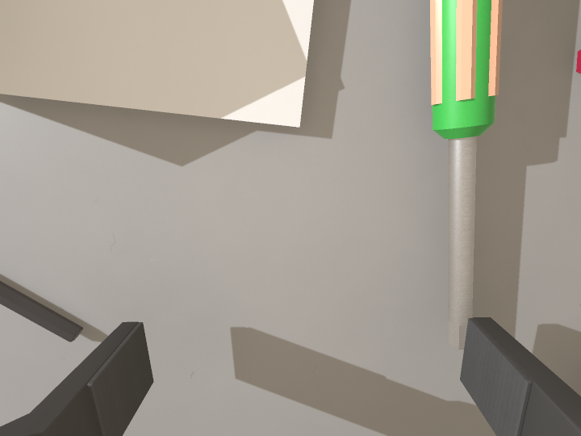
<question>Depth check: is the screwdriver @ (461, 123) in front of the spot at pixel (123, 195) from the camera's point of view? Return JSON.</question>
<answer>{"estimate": true}</answer>
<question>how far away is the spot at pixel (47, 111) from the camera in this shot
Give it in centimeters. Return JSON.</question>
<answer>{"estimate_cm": 10}</answer>
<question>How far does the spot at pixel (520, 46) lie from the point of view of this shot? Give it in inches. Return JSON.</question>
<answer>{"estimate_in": 4}</answer>
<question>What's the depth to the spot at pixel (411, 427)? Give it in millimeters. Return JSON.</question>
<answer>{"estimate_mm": 130}</answer>
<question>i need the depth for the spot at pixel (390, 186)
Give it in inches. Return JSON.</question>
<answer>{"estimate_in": 4}</answer>
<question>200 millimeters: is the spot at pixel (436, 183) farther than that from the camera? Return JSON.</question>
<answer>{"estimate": false}</answer>
